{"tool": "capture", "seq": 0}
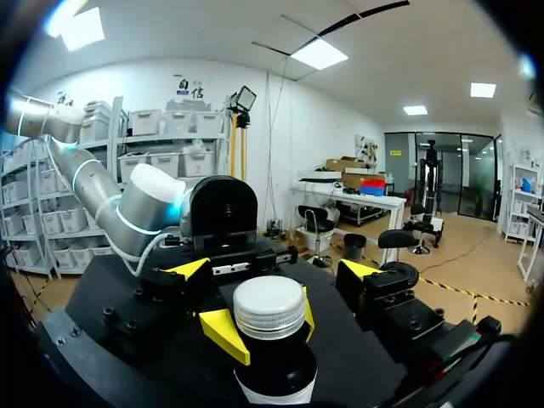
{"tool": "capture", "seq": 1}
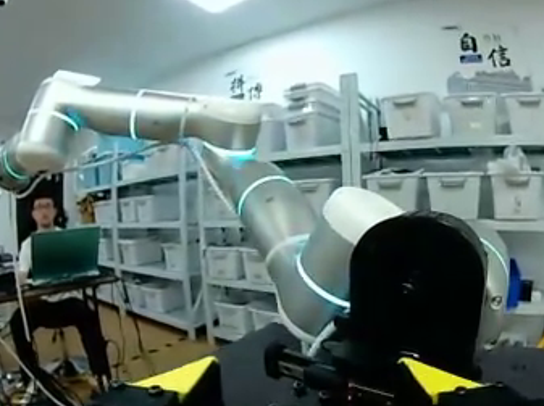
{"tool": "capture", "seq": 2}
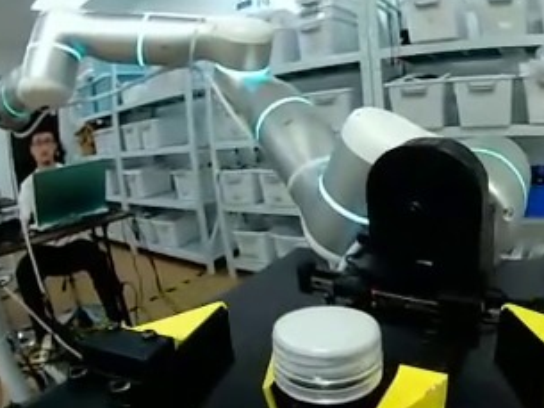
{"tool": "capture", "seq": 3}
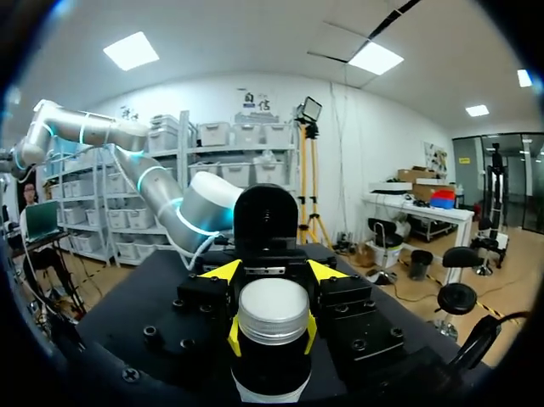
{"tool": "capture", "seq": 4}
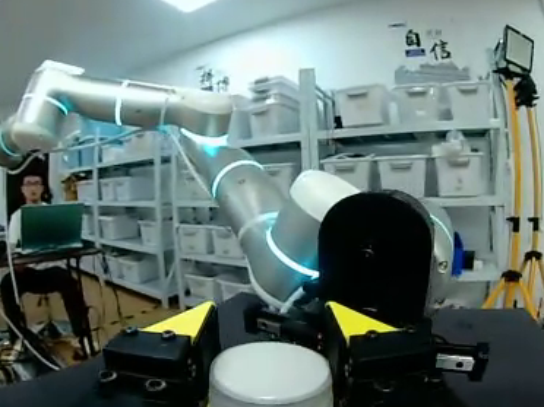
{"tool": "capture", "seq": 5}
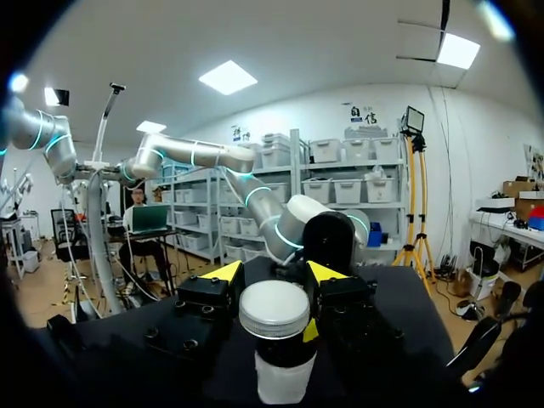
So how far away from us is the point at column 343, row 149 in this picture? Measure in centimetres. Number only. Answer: 176
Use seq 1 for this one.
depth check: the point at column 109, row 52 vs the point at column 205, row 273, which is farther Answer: point at column 109, row 52
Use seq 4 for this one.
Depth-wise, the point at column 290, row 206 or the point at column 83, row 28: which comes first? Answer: point at column 290, row 206
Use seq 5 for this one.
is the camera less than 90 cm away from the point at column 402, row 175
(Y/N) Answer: N
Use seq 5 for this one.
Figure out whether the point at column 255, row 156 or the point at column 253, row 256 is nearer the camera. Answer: point at column 255, row 156
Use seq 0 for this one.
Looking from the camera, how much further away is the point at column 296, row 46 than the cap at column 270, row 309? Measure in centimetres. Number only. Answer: 157
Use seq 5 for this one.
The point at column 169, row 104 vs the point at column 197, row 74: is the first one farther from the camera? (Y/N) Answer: Y
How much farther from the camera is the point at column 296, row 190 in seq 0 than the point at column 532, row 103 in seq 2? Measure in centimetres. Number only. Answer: 107
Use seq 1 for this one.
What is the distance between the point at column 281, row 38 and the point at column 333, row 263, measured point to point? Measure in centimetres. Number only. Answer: 290
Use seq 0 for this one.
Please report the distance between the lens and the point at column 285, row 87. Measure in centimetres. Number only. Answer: 251
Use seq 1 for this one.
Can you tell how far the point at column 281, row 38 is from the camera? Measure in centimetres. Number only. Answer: 277
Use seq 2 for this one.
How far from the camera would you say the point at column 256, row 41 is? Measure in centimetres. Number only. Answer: 61
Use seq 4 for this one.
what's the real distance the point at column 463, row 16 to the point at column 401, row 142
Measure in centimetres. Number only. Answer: 121
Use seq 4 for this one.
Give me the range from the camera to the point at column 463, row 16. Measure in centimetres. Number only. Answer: 172
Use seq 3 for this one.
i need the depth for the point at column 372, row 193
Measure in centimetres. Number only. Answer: 204
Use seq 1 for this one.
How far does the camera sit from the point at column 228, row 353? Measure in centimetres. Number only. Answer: 58
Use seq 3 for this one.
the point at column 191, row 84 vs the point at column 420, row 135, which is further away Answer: point at column 420, row 135
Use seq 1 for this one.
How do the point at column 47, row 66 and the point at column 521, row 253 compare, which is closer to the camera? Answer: point at column 521, row 253
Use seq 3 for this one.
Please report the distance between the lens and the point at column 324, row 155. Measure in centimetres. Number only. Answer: 235
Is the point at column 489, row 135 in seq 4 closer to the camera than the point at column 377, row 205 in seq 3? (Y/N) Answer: Y
